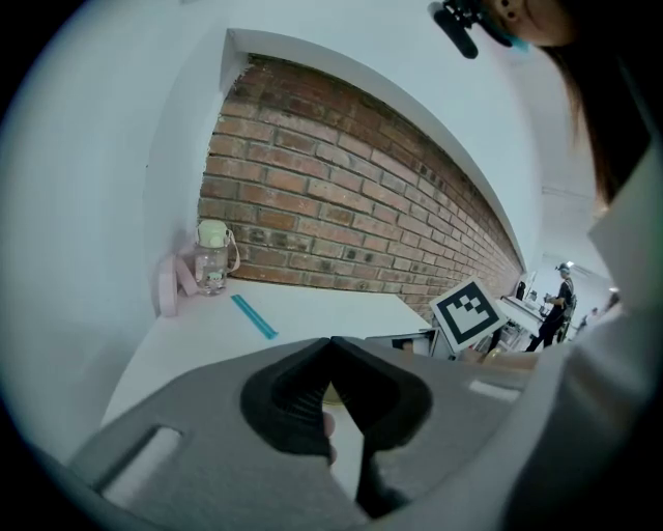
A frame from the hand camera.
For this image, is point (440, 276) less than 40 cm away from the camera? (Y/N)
N
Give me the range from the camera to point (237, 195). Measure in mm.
382 mm
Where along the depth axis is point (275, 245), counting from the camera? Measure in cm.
46.8 cm
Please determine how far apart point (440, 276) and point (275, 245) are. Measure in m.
0.914 m
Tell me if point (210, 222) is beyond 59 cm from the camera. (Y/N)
N
